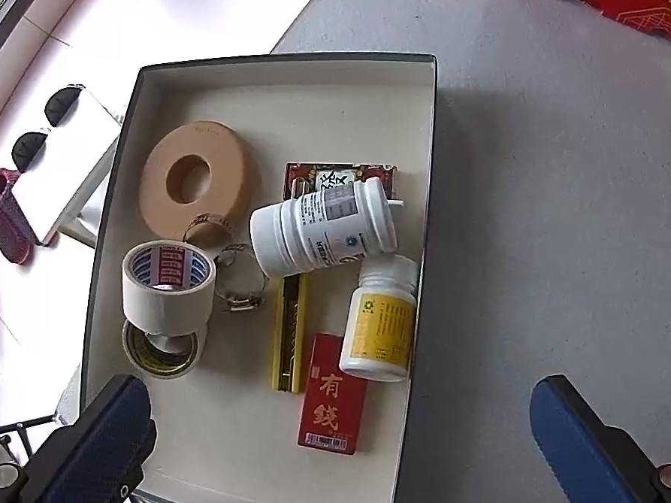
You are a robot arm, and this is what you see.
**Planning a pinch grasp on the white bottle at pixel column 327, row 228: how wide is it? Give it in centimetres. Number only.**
3.8

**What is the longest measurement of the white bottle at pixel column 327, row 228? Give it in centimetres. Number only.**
7.0

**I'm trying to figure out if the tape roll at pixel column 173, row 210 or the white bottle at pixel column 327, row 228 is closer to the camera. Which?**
white bottle

